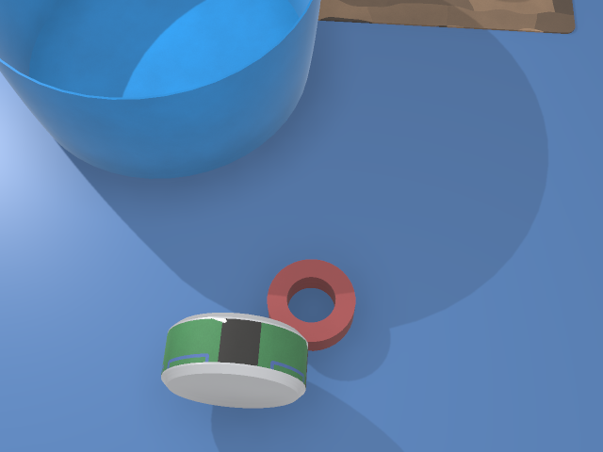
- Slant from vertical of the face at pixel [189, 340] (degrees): 58 deg
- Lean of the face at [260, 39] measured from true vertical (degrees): 90 deg
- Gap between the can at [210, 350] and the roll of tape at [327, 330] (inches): 0.3 inches
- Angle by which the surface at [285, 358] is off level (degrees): 46 deg
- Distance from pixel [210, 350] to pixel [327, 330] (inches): 3.9 inches
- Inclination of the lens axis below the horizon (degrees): 63 deg
